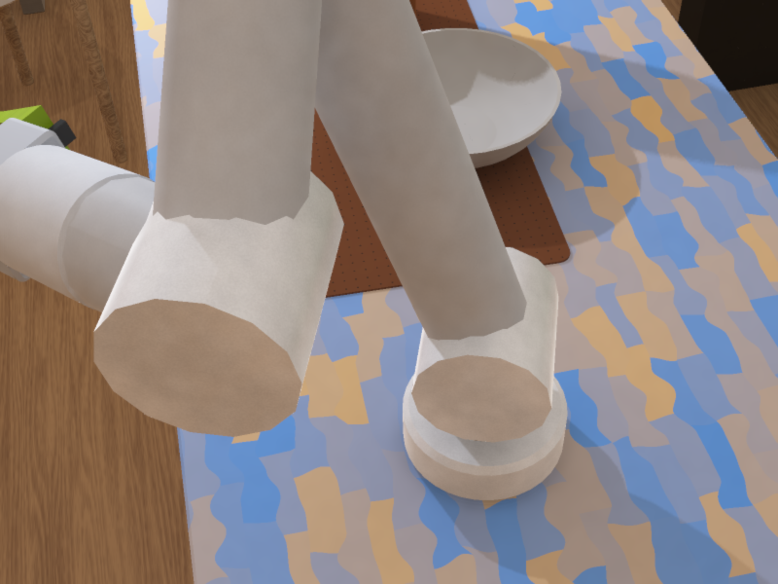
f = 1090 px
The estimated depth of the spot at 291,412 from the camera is 16 inches.
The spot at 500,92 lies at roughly 37 inches from the camera.
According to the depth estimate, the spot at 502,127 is 36 inches from the camera.
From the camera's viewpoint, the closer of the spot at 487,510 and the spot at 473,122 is the spot at 487,510.
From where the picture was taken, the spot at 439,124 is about 20 inches away.
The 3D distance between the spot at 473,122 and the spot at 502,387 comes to 15 inches.
